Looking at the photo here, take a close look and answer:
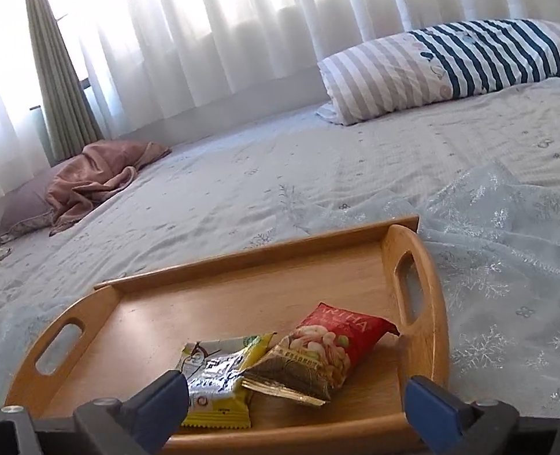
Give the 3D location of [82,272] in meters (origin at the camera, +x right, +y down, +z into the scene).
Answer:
(-0.319, 0.065, 0.645)

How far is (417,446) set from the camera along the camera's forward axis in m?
0.19

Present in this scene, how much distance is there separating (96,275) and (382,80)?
2.819 feet

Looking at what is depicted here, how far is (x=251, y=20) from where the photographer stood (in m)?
1.55

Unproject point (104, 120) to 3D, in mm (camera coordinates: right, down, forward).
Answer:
(-765, -480, 1742)

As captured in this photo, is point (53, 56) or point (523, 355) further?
point (53, 56)

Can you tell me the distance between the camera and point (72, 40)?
1616 mm

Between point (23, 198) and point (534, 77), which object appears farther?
point (23, 198)

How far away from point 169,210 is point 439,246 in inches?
23.31

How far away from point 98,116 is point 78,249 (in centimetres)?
114.2

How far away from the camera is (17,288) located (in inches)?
27.88

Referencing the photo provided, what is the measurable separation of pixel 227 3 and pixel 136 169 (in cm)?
73.4

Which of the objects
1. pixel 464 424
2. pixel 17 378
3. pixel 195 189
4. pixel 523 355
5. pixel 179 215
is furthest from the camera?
pixel 195 189

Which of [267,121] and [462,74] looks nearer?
[462,74]

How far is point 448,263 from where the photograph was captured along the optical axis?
1.103 ft

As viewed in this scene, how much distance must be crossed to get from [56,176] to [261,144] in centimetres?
66.6

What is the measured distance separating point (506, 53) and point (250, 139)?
0.83 m

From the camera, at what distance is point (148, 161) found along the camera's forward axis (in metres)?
1.60

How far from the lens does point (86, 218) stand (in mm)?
1010

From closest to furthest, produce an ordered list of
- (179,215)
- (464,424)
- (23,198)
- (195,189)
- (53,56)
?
(464,424) < (179,215) < (195,189) < (23,198) < (53,56)

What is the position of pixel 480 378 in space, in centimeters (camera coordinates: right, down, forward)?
(11.6, 8.6, 21.9)

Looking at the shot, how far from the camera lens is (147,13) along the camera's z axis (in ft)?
5.12

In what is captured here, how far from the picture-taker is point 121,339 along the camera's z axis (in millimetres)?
391
